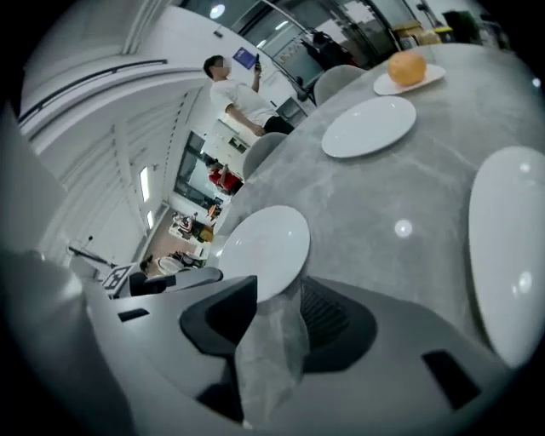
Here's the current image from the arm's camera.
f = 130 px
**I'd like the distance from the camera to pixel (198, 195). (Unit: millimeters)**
about 4397 millimeters

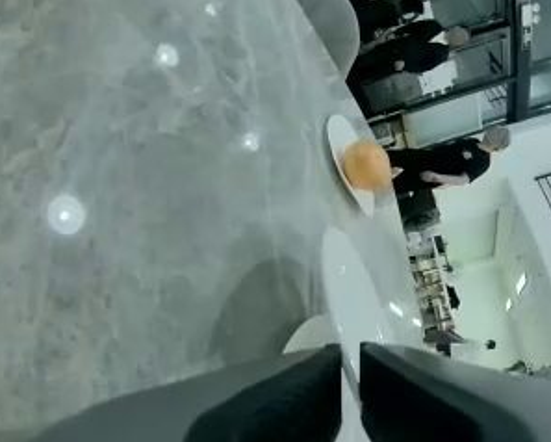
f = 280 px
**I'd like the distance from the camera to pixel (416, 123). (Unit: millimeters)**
about 3649 millimeters

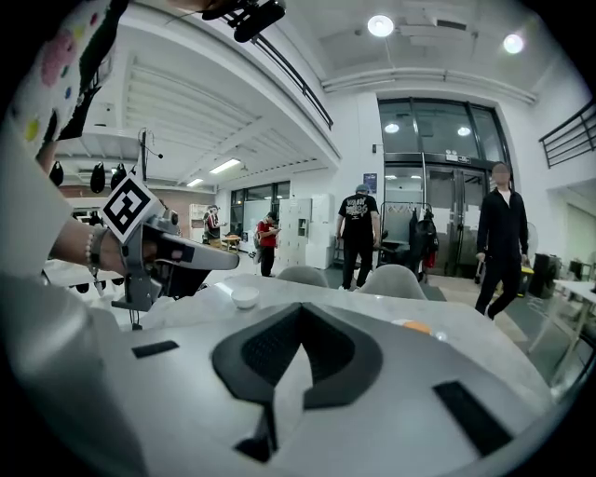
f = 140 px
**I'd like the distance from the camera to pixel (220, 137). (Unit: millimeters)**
about 2097 millimeters

